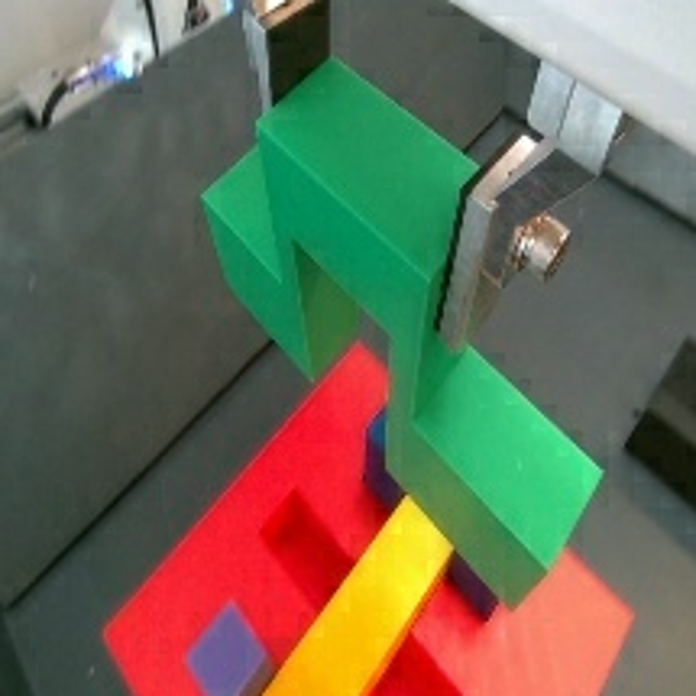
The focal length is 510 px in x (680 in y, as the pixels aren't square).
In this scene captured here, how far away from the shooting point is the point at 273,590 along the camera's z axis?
0.319 metres

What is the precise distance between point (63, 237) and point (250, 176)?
0.762 ft

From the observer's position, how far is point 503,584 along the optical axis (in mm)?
182

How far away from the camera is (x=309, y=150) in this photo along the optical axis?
0.467 feet

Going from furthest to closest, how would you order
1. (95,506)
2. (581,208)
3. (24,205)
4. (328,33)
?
(581,208) → (95,506) → (24,205) → (328,33)

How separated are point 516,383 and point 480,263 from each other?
1.173 feet

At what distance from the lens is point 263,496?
0.348 meters

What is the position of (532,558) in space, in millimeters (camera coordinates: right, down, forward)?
(56, 48, 155)

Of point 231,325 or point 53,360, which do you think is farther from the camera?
point 231,325

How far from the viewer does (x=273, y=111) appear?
0.487 ft

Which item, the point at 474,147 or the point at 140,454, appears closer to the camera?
the point at 140,454

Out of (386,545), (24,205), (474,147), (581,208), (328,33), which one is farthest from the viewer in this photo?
(474,147)

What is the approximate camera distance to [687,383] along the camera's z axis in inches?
16.73

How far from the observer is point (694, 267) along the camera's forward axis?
0.509 m

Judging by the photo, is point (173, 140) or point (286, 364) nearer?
point (173, 140)

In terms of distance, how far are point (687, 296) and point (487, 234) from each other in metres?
0.488

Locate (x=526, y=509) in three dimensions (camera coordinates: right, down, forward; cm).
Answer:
(5.5, 3.8, 15.9)

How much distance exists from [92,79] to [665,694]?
69.7cm

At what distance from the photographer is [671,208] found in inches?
21.31

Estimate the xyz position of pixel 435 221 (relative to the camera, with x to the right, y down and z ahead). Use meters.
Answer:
(0.023, -0.025, 0.131)

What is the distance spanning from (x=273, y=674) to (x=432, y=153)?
9.06 inches

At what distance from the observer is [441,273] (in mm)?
127

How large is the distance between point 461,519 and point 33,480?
0.332 metres
